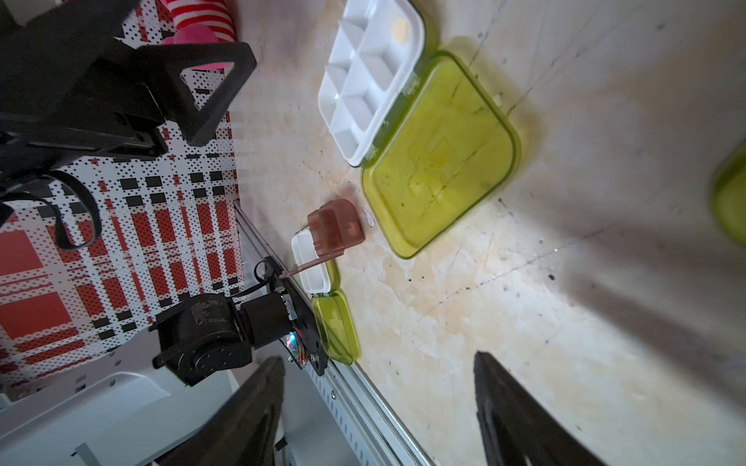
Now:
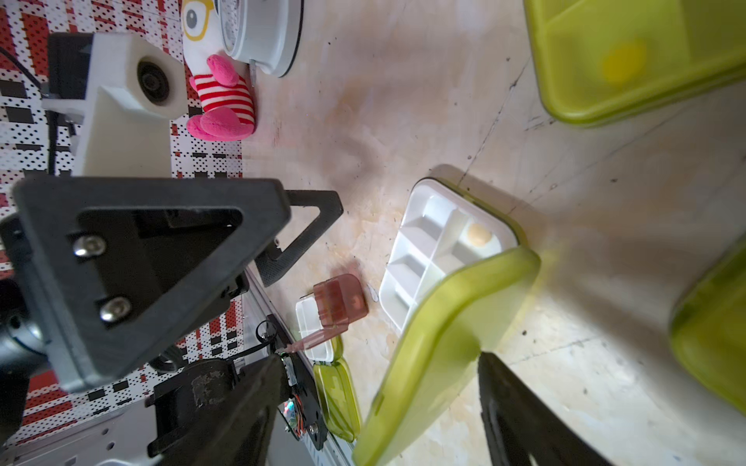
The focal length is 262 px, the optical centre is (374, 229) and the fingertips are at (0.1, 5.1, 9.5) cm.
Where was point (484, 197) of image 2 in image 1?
[492, 88]
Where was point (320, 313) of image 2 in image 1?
[315, 244]
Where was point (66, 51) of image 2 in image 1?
out of view
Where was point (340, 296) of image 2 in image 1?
[334, 223]
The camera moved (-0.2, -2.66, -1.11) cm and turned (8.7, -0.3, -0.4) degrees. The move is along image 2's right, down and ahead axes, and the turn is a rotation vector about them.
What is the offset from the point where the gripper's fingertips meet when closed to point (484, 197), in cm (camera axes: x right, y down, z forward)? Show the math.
Match in image 1: (492, 88)
Lens distortion: small
Corrected for the turn = (492, 88) rotated by (-8.7, 0.3, 0.4) degrees = (487, 136)
Shift in y = 136 − 197 = -61 px
Pixels from centre = 136 − 229 = -93 px
Depth = (focal length × move down − pixels from centre × move ahead) / shift = (262 × (-2.66) − (-93) × (-1.11)) / (-61) = (-696.92 − 103.23) / (-61) = -800.15 / (-61) = 13.1 cm
Right of the camera = (x − centre x) × depth / focal length = (484 − 374) × 13.1 / 262 = 5.5 cm
Down from the camera = (y − centre y) × depth / focal length = (197 − 229) × 13.1 / 262 = -1.6 cm
Offset = (right, down, depth) − fingertips = (5.5, -1.6, 13.1) − (0.1, 5.1, 9.5) = (5.4, -6.7, 3.6) cm
If I closed now, would that point be between the fingertips? no
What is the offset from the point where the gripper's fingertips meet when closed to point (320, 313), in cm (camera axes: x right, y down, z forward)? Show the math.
Match in image 1: (315, 244)
Lens distortion: small, but non-square pixels can throw off triangulation
Depth by eye ≈ 25.2 cm
Right of the camera ≈ -5.3 cm
Down from the camera ≈ 7.6 cm
Offset = (right, down, depth) − fingertips = (-5.3, 7.6, 25.2) − (0.1, 5.1, 9.5) = (-5.4, 2.5, 15.7) cm
If I closed now, would that point be between the fingertips? no
